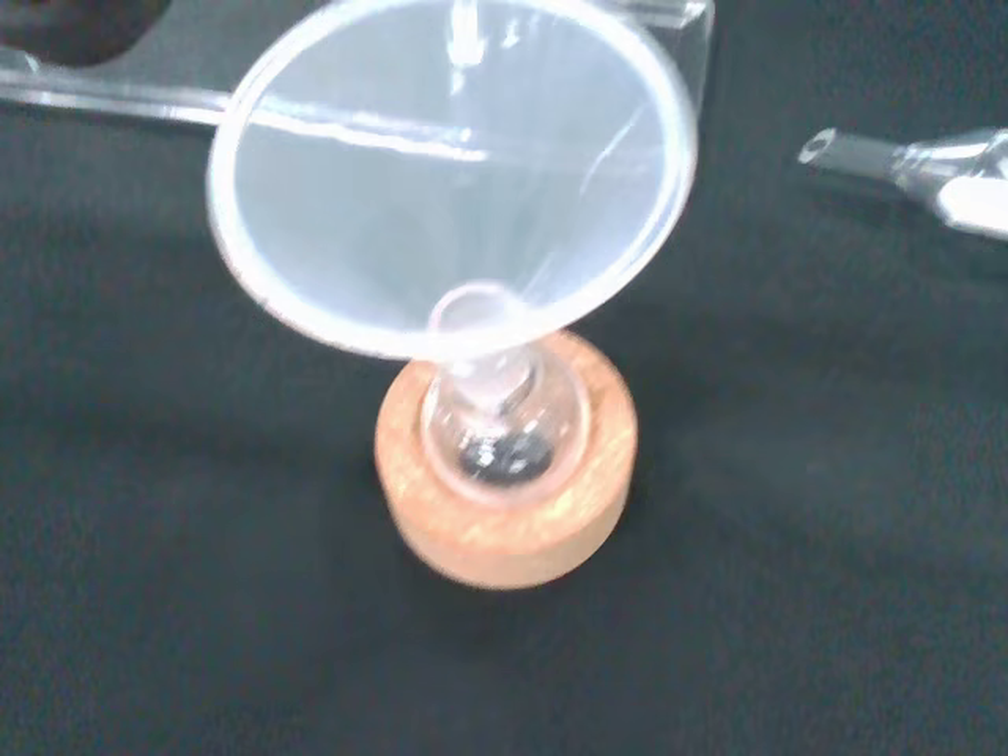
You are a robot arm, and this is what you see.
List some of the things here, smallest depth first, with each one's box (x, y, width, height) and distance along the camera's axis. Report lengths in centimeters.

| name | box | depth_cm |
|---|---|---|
| clear glassware | [421, 282, 170, 224] | 27.0 |
| dark round object | [460, 432, 94, 55] | 27.6 |
| clear glassware | [799, 129, 209, 110] | 35.5 |
| clear plastic tray | [0, 0, 715, 126] | 41.2 |

